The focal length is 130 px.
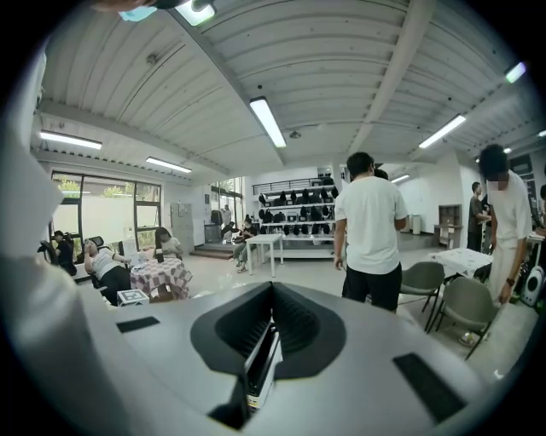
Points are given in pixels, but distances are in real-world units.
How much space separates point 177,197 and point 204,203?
1113mm

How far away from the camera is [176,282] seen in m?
1.139

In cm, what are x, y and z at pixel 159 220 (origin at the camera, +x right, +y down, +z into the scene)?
(-418.3, 7.9, 376.5)

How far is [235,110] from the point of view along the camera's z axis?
65.97 inches

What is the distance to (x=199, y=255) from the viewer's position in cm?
411.2

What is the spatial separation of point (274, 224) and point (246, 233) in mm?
811

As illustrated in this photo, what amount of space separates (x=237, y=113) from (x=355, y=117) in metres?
2.122

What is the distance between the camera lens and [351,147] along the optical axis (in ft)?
9.172

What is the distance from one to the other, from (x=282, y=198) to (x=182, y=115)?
279.1 cm

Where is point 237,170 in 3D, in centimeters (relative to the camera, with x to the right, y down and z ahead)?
(-126.9, -165.3, 424.3)

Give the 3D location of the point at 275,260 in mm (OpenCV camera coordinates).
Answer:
(33, 1201, 3538)

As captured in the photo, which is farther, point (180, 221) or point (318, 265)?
point (180, 221)

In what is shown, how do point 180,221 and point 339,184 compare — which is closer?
point 339,184

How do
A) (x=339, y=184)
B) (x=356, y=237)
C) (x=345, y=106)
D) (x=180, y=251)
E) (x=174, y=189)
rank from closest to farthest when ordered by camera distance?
(x=356, y=237), (x=345, y=106), (x=180, y=251), (x=339, y=184), (x=174, y=189)

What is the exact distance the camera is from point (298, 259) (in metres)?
3.472

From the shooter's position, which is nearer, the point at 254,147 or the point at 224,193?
the point at 254,147

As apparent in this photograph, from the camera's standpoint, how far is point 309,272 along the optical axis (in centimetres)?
264.3

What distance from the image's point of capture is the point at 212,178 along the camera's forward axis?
4.401 m

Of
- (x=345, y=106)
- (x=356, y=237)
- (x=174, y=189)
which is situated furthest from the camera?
(x=174, y=189)

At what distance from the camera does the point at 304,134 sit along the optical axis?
2.504 metres

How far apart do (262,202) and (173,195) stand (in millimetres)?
3496

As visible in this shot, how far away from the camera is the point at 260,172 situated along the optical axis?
4.068m

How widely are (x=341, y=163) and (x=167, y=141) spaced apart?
450.6 cm
